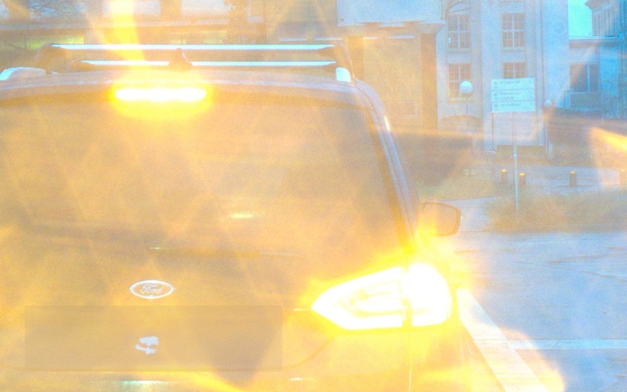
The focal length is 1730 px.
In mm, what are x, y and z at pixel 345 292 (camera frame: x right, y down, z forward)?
(88, 266, 4810)

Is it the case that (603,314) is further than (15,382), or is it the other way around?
(603,314)

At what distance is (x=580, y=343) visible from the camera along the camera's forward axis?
12.6 meters

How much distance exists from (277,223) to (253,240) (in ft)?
0.27

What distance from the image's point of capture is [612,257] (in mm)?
12696

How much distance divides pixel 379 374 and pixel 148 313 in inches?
25.7

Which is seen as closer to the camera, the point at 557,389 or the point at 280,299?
the point at 280,299

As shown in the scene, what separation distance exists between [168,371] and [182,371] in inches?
1.5

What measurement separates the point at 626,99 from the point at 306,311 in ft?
27.1

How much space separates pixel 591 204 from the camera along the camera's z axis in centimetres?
1256

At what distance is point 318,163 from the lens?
189 inches

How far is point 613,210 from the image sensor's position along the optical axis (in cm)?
1265

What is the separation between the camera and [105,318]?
4.77 m

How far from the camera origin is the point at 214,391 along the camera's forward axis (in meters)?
4.73

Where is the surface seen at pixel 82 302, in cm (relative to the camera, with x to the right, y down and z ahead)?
(-63, 29, 476)

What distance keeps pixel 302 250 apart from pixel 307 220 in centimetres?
12

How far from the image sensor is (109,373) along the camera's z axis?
188 inches

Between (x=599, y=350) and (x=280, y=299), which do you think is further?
(x=599, y=350)

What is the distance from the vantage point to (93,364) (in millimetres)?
4739

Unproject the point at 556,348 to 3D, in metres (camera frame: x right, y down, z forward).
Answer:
(1.76, 1.10, 12.54)

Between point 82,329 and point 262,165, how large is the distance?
0.66m
